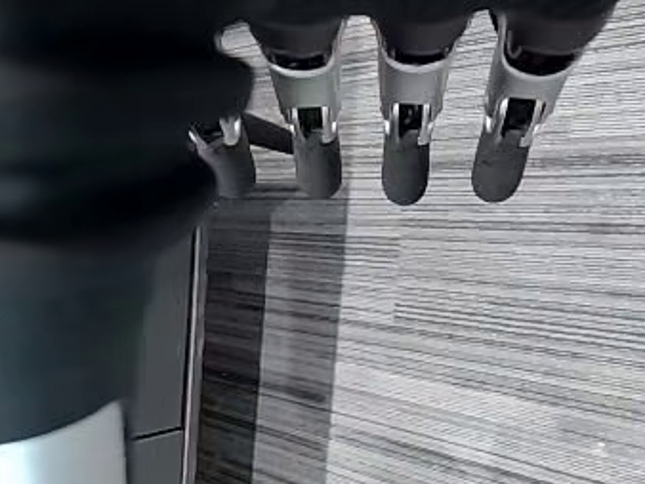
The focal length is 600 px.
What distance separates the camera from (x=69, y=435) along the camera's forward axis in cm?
6.8

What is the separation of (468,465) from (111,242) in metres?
0.708

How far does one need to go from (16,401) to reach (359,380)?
30.06 inches

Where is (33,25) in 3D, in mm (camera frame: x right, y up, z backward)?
(-23, 17, -54)

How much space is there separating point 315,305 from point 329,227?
0.370 feet

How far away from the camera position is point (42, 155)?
0.058 meters

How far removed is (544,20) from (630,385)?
1.963ft

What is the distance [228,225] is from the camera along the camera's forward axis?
3.270 feet

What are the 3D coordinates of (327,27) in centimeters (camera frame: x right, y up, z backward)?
(0.1, 4.2, -12.8)

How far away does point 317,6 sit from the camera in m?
0.082

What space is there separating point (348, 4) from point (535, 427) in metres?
0.655

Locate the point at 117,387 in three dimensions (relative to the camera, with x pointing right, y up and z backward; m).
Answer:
(-0.025, -0.018, -0.074)

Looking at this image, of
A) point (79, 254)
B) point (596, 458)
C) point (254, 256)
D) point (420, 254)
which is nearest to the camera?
point (79, 254)

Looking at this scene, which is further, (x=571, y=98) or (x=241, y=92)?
(x=571, y=98)

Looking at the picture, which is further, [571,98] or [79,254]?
[571,98]

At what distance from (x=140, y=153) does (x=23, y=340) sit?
2.2 cm

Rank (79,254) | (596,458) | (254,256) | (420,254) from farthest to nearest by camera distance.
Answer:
(254,256), (420,254), (596,458), (79,254)

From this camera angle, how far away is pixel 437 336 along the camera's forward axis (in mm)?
734

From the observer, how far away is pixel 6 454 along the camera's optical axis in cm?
6.4

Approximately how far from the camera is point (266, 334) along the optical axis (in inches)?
36.38

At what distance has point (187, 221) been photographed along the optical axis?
0.073m

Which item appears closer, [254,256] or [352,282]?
[352,282]

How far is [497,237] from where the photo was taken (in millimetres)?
702
